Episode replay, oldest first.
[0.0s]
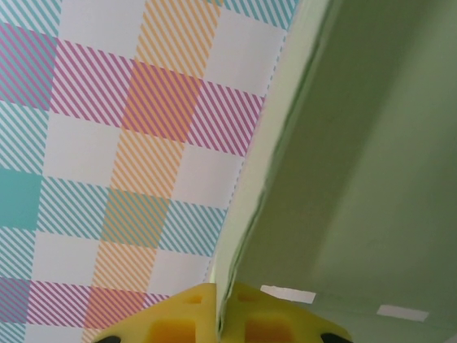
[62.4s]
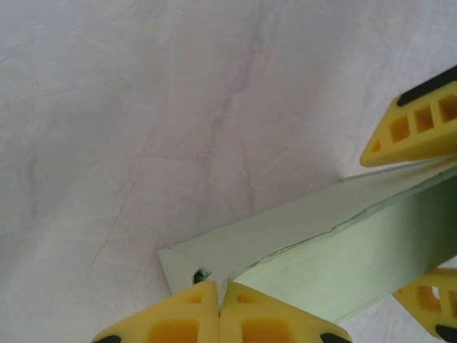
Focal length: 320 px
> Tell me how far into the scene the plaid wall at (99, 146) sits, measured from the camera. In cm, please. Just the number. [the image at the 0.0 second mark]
41.8
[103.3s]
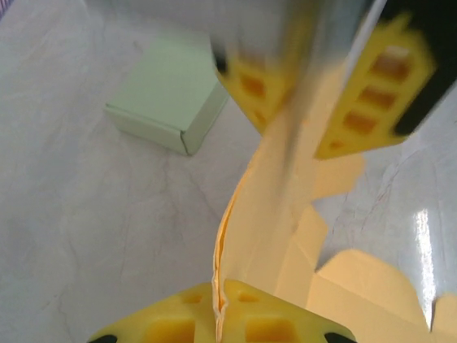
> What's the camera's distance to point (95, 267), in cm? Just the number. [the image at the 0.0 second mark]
48.1
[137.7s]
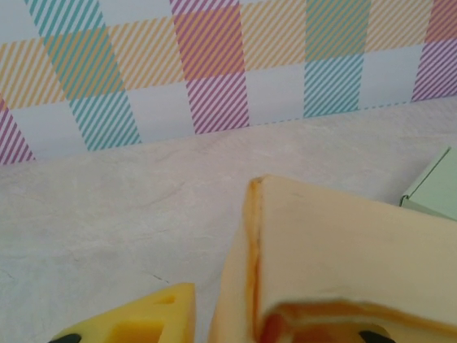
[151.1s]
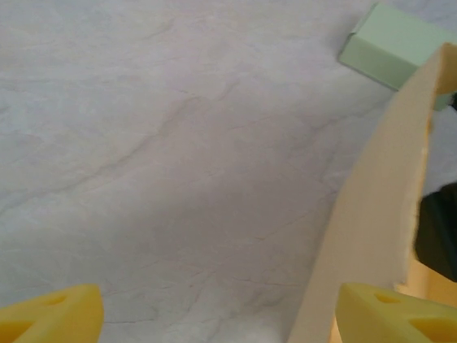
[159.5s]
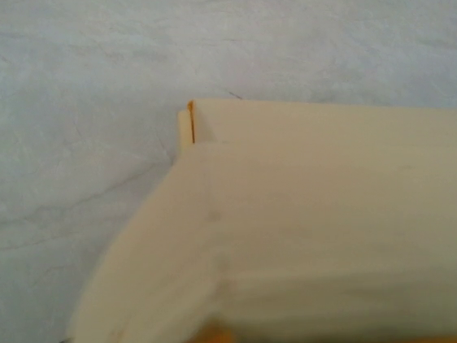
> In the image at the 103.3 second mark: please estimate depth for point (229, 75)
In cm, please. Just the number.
12.1
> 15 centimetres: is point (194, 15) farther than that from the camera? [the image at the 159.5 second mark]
Yes
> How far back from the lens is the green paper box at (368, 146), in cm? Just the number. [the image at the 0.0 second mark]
10.2
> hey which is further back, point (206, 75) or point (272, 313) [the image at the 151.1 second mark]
point (206, 75)
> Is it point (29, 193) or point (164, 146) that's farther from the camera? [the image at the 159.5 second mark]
point (164, 146)
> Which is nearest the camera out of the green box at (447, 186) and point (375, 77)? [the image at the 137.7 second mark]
green box at (447, 186)
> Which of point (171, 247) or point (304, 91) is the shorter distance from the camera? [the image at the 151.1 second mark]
point (171, 247)
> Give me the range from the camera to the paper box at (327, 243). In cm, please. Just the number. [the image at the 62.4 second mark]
11.8
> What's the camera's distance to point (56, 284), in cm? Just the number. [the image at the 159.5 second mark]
13.6
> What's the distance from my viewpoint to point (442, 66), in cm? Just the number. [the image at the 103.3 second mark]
8.5
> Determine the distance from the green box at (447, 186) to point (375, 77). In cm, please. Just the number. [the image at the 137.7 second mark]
26.7
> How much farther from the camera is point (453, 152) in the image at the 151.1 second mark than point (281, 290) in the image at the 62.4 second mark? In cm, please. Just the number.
27.2
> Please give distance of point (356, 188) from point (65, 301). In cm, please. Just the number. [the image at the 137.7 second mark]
31.1
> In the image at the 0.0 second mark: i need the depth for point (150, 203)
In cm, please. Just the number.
46.0
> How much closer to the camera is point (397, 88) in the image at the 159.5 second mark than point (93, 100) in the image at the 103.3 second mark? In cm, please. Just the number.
16.3
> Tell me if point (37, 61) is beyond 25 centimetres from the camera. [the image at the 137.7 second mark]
Yes
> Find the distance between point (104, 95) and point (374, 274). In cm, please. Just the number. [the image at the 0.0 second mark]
37.3
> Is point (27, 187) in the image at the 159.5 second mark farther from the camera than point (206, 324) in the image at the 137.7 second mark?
No
